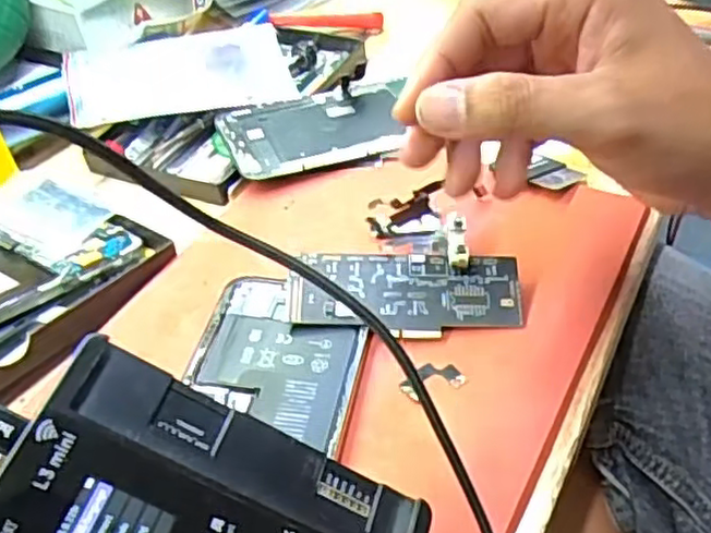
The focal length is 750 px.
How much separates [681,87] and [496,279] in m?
0.113

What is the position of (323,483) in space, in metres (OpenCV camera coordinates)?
(-0.009, 0.060, 0.207)

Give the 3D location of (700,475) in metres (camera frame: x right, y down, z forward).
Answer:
(0.167, 0.101, 0.356)

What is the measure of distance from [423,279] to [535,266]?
5.4 cm

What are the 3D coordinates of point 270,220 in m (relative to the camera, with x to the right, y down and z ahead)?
(-0.043, -0.023, 0.386)

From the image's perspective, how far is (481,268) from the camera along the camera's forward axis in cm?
32.5

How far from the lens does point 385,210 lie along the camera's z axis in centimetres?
35.5

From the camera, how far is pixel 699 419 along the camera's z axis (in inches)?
13.99

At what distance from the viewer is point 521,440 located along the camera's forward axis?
274mm

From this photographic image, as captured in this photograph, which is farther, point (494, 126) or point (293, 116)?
point (293, 116)

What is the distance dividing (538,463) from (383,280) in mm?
101

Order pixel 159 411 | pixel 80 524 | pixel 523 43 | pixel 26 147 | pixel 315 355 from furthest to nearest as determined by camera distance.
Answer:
1. pixel 26 147
2. pixel 315 355
3. pixel 523 43
4. pixel 159 411
5. pixel 80 524

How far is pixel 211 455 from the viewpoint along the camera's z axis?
0.639ft

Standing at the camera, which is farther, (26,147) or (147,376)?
(26,147)

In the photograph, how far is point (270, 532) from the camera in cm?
18.8

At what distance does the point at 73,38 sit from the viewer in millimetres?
533

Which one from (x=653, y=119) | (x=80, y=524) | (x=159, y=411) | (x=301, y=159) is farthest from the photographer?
(x=301, y=159)

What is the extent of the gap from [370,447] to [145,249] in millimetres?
170

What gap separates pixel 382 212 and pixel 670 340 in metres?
0.157

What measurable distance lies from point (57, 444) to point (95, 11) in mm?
428

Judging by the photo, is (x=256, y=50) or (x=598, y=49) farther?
(x=256, y=50)

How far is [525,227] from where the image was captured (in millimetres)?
361

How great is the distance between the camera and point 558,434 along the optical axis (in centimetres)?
28.2
